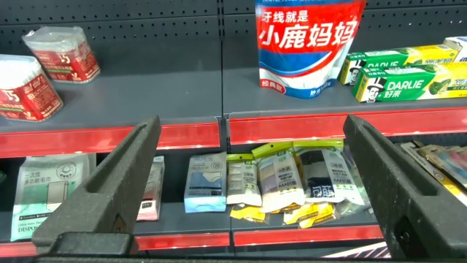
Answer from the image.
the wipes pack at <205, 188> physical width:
115 mm.
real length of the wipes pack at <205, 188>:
178 mm.
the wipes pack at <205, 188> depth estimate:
712 mm.
